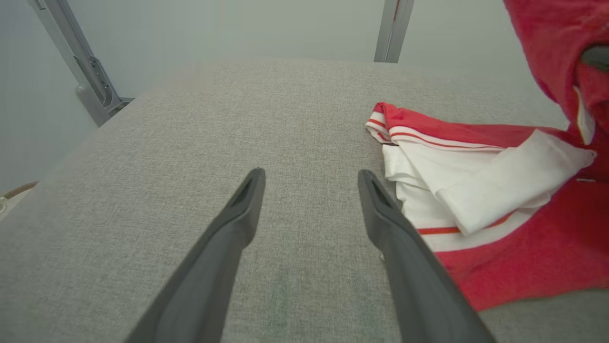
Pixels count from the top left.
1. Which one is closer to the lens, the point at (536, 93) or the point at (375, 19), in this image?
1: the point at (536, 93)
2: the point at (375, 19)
1
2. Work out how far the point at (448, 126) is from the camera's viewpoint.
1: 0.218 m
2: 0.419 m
1
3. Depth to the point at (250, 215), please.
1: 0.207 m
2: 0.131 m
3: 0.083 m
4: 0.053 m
3
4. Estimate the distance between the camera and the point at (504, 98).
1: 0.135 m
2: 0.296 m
2
